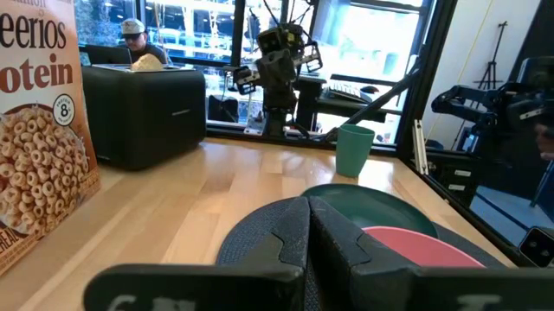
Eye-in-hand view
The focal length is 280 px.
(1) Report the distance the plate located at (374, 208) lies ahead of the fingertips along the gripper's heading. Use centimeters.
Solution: Approx. 30.4 cm.
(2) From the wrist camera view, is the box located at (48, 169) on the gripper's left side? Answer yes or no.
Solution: Yes.
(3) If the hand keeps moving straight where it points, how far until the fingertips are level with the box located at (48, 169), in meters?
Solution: Approx. 0.207 m.
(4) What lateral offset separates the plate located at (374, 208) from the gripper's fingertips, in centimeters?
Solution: Right by 14.3 cm.
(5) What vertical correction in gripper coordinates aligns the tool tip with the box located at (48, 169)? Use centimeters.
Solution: Down by 6.9 cm.
